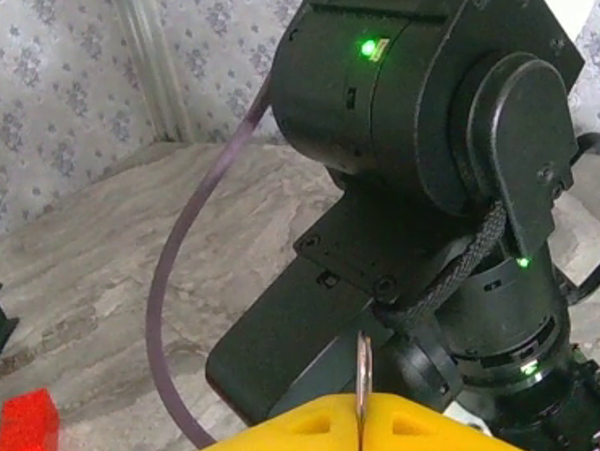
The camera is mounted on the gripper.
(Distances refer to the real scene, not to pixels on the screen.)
distance from the spot at (133, 102) to the spot at (453, 202) ... 35.0 in.
Euclidean the spot at (80, 68)–the spot at (70, 391) ... 21.2 in.
the spot at (453, 202) z distance from camera ... 6.7 in.
the spot at (80, 68) observed depth ... 35.3 in.
camera depth of the spot at (70, 391) ... 19.9 in.
estimated 3D distance, the spot at (57, 8) to the spot at (418, 212) ... 31.6 in.
